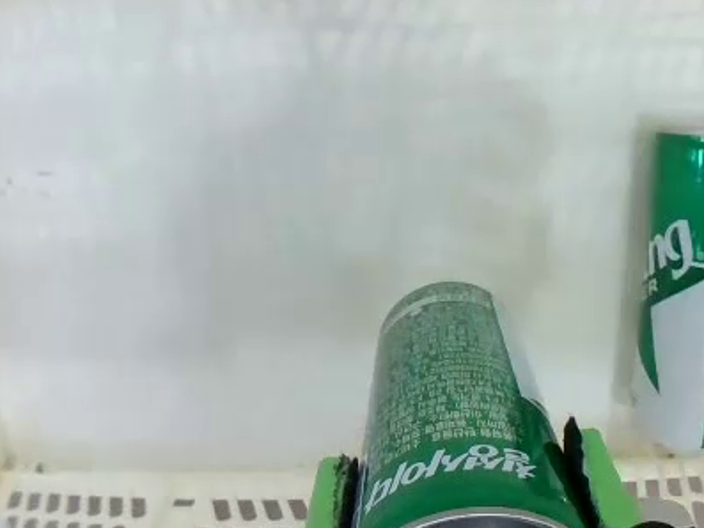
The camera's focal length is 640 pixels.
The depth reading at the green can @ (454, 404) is 5.5 in.
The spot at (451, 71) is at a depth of 9.7 in.
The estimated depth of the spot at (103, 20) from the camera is 9.7 in.
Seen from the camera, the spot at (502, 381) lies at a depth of 6.0 in.
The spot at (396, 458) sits 5.0 in from the camera.
